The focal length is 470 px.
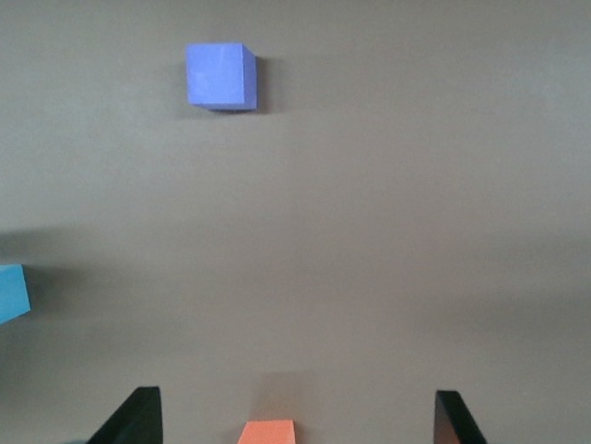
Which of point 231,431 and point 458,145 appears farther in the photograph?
point 231,431

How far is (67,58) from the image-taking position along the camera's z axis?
561 mm

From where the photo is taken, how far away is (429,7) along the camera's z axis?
50.0cm

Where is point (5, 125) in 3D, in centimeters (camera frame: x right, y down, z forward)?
(-34.6, -11.5, 58.2)

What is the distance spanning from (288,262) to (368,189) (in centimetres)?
13.0

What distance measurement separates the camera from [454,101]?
51.0 cm

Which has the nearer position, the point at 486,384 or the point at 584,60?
the point at 584,60

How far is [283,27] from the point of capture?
0.524 metres

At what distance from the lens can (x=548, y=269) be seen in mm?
521

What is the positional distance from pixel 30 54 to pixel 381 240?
464mm

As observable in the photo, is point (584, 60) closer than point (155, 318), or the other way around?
point (584, 60)

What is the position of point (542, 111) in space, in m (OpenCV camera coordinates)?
(0.276, -0.124, 0.498)

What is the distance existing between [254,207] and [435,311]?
0.822 feet

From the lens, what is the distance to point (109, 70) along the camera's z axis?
1.826 feet

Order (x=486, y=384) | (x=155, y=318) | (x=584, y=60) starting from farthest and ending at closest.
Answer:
1. (x=155, y=318)
2. (x=486, y=384)
3. (x=584, y=60)

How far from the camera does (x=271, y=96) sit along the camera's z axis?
21.12 inches

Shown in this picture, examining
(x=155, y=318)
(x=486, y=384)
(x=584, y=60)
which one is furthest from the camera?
(x=155, y=318)

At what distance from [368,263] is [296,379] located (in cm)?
17.5

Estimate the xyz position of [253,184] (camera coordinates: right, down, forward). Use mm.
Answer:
(-48, -44, 554)

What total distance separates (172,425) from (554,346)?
49.4 centimetres

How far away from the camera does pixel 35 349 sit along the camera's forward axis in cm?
62.2

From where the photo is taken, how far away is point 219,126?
21.62 inches

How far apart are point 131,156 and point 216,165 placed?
10.3cm
